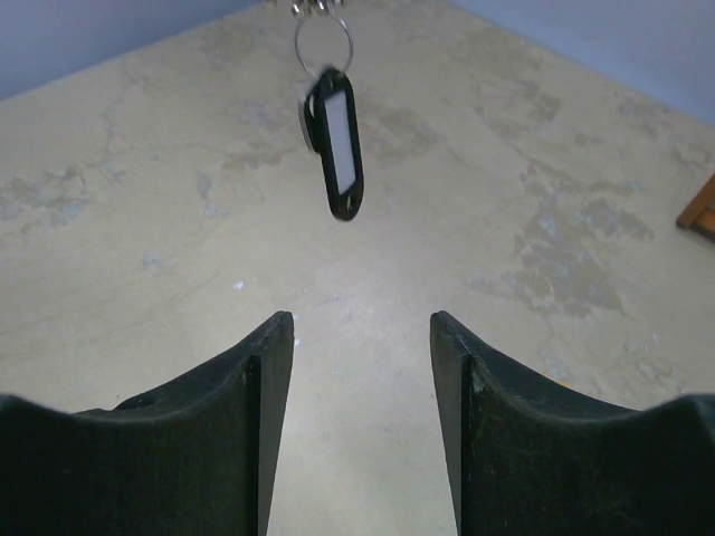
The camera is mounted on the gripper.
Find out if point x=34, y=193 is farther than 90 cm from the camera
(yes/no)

no

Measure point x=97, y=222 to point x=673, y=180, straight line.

53.6 cm

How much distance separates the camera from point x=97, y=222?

39.6 cm

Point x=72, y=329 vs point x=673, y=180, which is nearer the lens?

point x=72, y=329

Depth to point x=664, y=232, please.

37.3 cm

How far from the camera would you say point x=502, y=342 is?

31.9 cm

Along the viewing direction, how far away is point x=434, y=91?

49.9 cm

